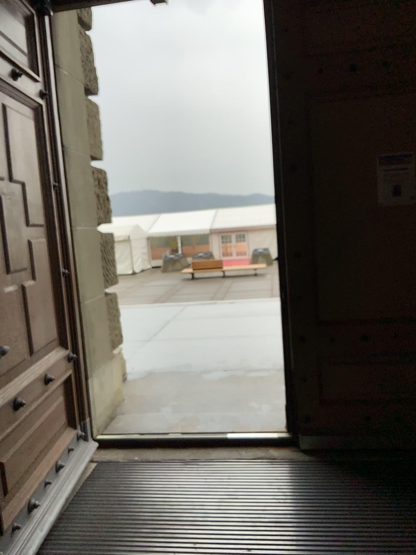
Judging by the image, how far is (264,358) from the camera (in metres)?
4.82

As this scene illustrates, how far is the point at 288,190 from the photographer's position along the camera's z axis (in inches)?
110

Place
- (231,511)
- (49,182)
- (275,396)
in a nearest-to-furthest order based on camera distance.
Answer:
1. (231,511)
2. (49,182)
3. (275,396)

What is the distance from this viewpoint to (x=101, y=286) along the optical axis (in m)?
3.60

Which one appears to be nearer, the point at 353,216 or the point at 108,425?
the point at 353,216

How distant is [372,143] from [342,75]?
424mm

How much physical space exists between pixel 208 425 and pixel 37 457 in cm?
128

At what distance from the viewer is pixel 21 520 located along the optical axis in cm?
211

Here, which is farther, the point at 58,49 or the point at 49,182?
the point at 58,49

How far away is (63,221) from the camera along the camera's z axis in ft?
9.37

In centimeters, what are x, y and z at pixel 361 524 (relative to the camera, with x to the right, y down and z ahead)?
(72, 117, 218)

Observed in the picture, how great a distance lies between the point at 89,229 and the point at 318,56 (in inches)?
73.2

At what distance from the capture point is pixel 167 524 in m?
2.28

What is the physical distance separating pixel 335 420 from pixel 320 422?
94 mm

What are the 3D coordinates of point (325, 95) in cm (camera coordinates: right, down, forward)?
(68, -105, 271)

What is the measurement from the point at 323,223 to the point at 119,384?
2.28 m

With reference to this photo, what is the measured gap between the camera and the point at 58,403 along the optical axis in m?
2.64

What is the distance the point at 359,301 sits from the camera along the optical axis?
9.23ft

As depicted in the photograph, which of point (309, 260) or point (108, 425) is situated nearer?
point (309, 260)

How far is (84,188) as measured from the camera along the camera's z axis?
3242 millimetres

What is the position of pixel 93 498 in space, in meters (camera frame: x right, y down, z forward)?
(-0.63, 1.21, 2.54)

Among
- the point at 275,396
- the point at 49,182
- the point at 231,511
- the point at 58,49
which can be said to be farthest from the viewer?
the point at 275,396

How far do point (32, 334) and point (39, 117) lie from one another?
1207mm
